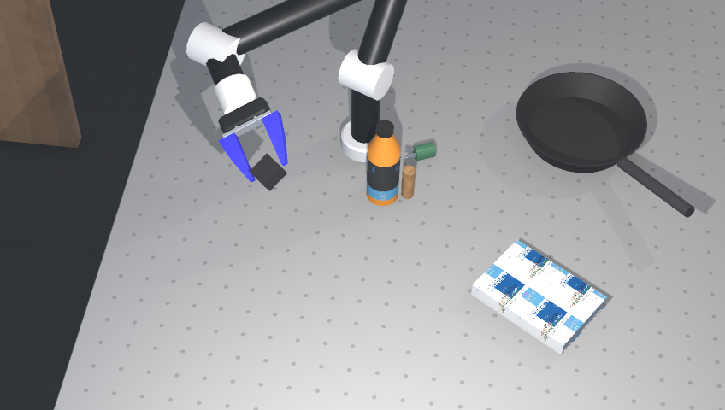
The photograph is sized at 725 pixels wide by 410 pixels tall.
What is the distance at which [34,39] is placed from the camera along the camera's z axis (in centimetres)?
315.8

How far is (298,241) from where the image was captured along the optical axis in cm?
213.1

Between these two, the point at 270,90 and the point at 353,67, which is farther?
the point at 270,90

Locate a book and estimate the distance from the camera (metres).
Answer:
(539,296), 2.027 metres

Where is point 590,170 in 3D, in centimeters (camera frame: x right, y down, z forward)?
(40.9, -6.2, 222.1)

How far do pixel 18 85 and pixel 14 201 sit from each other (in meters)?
0.312

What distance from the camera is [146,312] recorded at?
2032 millimetres

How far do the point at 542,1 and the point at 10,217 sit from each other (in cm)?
158.3

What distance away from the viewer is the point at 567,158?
2257 mm

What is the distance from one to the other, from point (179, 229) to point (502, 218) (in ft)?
1.850

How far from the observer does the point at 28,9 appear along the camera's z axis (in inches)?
121.28

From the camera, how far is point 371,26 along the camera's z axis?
2090 millimetres

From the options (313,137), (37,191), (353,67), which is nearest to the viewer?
(353,67)

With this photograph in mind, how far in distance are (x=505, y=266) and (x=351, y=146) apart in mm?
369

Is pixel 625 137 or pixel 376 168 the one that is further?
pixel 625 137

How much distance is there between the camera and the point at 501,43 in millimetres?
2456

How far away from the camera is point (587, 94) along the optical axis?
7.719 ft

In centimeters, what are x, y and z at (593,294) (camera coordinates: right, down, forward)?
(38.0, 14.7, 203.2)

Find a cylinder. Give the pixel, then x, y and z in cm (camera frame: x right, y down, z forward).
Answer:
[408,182], at (8.0, -4.0, 215.8)
